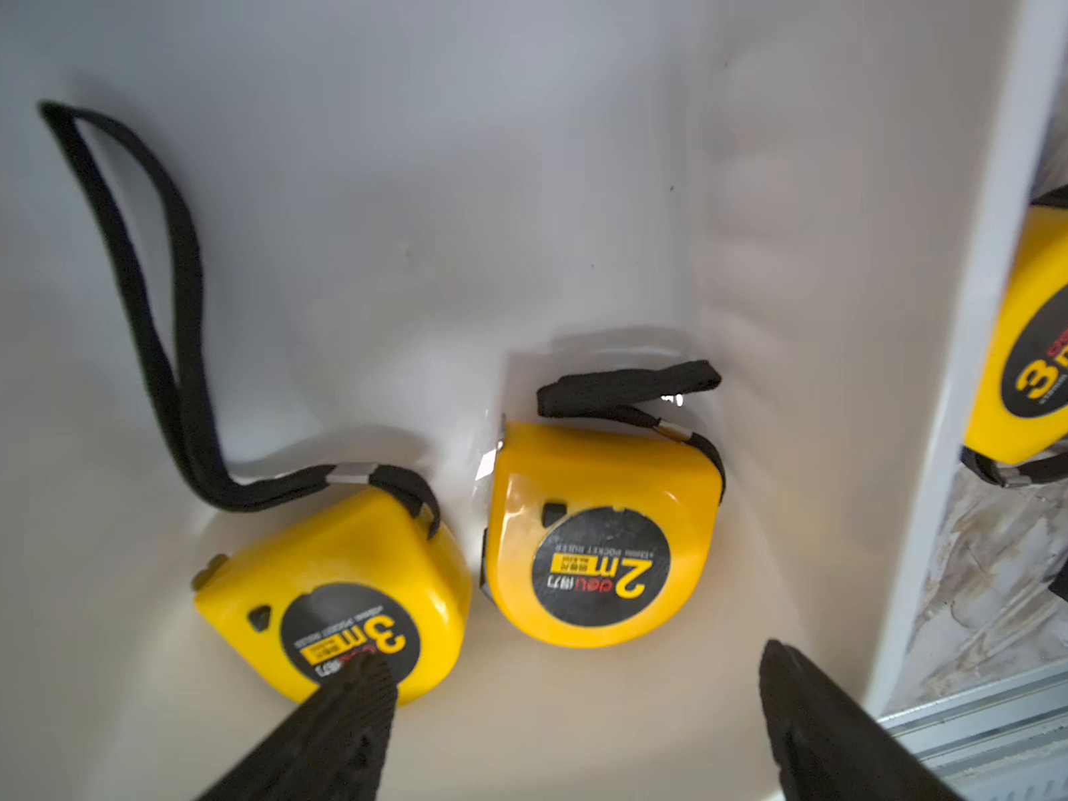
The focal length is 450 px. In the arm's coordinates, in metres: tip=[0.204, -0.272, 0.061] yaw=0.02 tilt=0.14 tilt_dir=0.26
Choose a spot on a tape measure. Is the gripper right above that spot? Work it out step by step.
Tape measure: at (605, 504)
Spot straight below the gripper: (566, 593)
Gap right in the image ≈ 0.009 m
Gap up in the image ≈ 0.024 m
Image right, in the arm's axes = (cos(yaw), sin(yaw)) = (cos(0.02), sin(0.02)) = (1.000, 0.020)
Image up, in the arm's axes = (-sin(yaw), cos(yaw)) = (-0.020, 1.000)
Move = gap right × image right + gap up × image up = 0.009 × (1.000, 0.020) + 0.024 × (-0.020, 1.000) = (0.009, 0.024) m
Goal = tip + move = (0.204, -0.272) + (0.009, 0.024) = (0.213, -0.248) m
Length of the move = √(0.009² + 0.024²) = 0.026 m
Lined up (within 0.02 m)? 0.026 ≥ 0.02, so no
